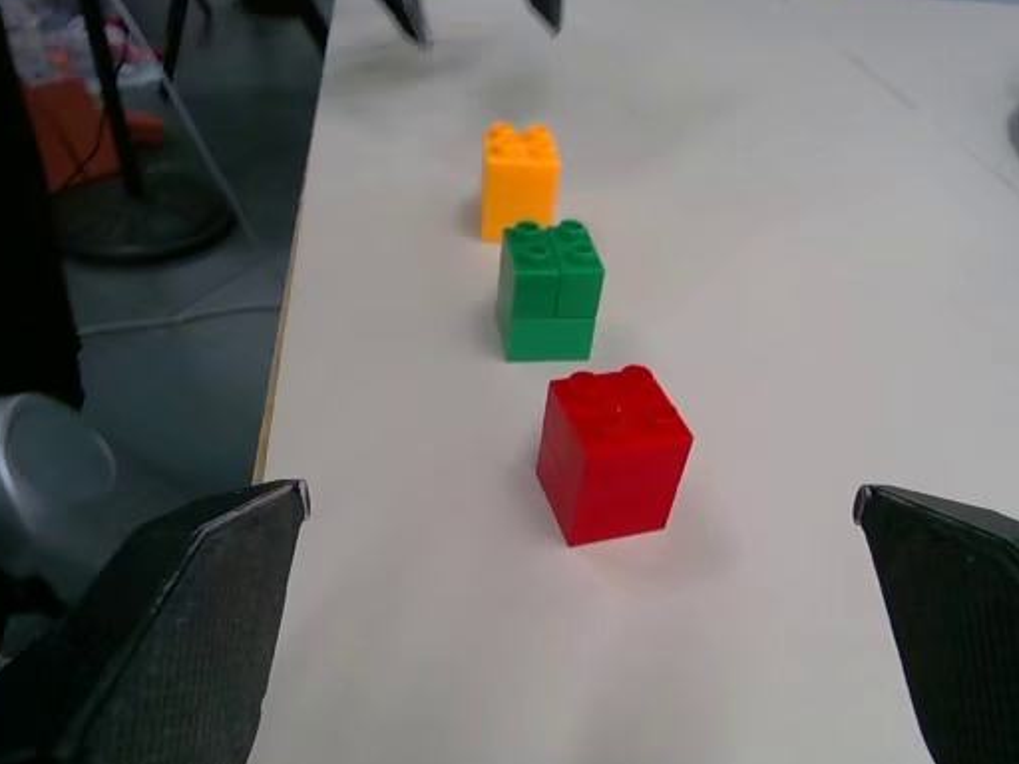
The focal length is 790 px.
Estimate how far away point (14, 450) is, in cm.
37.4
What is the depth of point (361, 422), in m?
0.245
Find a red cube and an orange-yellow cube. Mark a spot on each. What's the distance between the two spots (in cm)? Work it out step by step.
Red cube: pixel (613, 438), depth: about 19.9 cm
Orange-yellow cube: pixel (520, 160), depth: about 31.1 cm
Gap across the image: about 11.5 cm
Depth gap = 31.1 - 19.9 = 11.2 cm
Total distance = sqrt(gap across the image^2 + depth gap^2) = sqrt(11.5^2 + 11.2^2) = 16.1 cm
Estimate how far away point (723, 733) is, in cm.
17.7
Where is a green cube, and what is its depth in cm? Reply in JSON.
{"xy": [574, 249], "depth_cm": 26.2}
